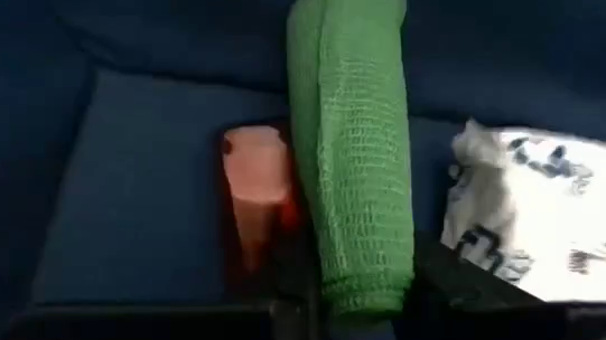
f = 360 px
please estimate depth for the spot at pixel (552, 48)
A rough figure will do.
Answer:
12 cm
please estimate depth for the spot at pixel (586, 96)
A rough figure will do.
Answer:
14 cm
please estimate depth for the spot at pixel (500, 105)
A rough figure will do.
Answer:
15 cm
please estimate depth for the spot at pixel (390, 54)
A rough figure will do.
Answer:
10 cm
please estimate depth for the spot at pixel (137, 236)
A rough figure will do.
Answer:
14 cm
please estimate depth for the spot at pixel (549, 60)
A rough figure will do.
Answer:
13 cm
